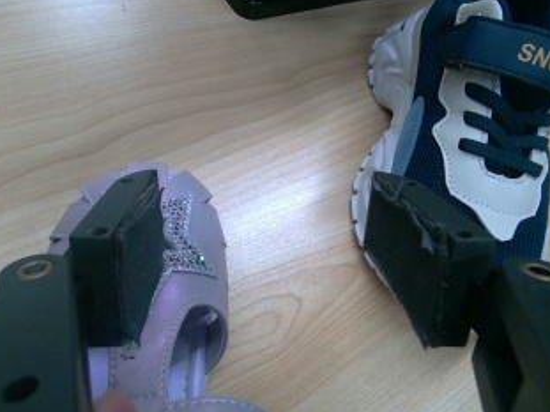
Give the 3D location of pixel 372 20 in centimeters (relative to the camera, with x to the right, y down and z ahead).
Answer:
(7.7, -15.0, 31.5)

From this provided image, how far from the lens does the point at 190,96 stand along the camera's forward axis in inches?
8.61

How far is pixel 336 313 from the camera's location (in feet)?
0.609

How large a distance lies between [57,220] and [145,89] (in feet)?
0.299

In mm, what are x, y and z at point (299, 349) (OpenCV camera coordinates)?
(11, 64, 172)

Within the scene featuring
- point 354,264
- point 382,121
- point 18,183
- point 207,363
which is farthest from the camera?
point 382,121

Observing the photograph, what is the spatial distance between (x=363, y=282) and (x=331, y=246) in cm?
2.3

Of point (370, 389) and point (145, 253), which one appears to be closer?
point (145, 253)

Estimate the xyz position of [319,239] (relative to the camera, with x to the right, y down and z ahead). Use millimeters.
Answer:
(22, 17, 202)

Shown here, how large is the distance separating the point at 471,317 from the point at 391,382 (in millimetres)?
113

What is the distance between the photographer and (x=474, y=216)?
17.7 cm

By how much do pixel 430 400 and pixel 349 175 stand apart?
12.0cm

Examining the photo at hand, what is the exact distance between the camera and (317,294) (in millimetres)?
187

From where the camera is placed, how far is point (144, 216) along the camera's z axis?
87 mm

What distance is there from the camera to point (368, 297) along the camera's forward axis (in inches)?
7.69

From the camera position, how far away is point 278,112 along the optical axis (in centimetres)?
23.5

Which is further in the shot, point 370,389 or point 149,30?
point 149,30

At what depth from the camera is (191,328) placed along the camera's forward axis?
144mm

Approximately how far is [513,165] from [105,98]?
0.670ft

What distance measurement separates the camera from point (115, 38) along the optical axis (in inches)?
8.70

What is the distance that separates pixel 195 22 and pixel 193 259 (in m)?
0.188

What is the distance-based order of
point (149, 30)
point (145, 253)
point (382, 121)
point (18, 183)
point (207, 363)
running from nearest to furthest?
point (145, 253), point (207, 363), point (18, 183), point (149, 30), point (382, 121)

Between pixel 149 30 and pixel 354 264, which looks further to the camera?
pixel 149 30
